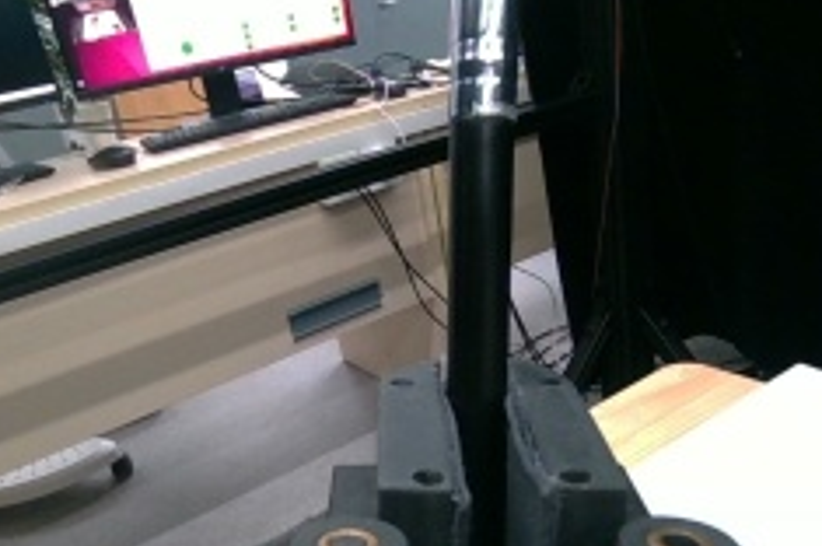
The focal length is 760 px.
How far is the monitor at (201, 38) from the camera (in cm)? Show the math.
Real size ~ 60.5 cm
Edge pixels: (61, 38), (355, 38)
Size in the image = 355 - 61 = 294 px
Distance = focal length * real size / size in the image = 760 * 60.5 / 294 = 156.4 cm
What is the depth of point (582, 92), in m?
1.307
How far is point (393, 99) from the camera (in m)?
1.499
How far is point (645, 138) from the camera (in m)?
1.346
